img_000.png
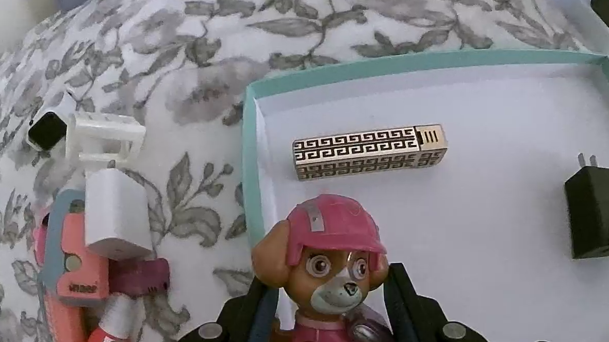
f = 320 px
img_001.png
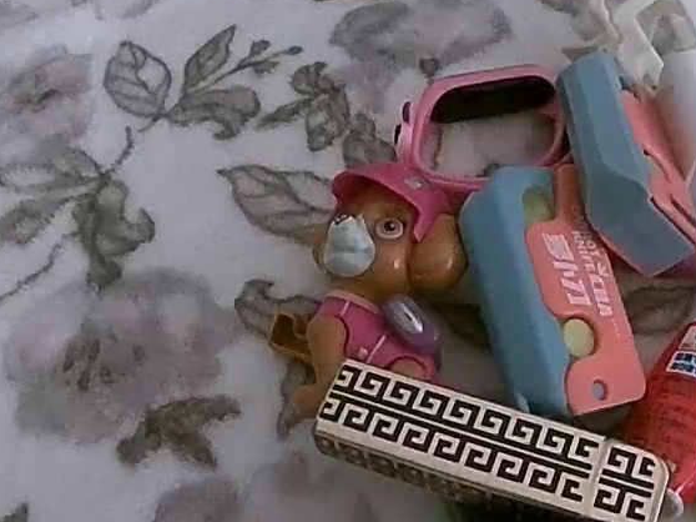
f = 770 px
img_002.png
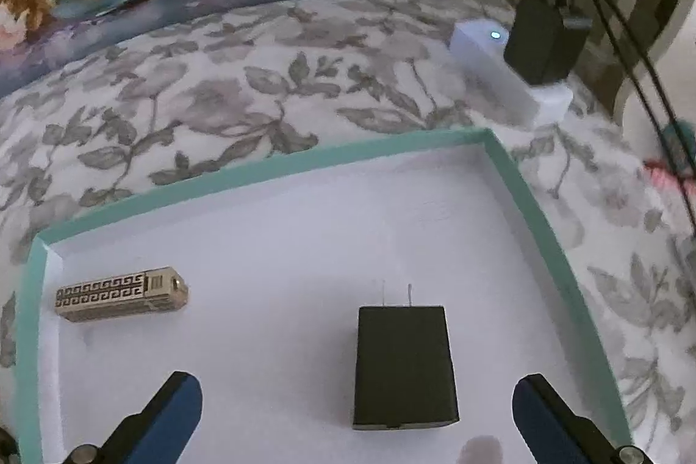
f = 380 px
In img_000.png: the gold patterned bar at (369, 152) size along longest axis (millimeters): 79
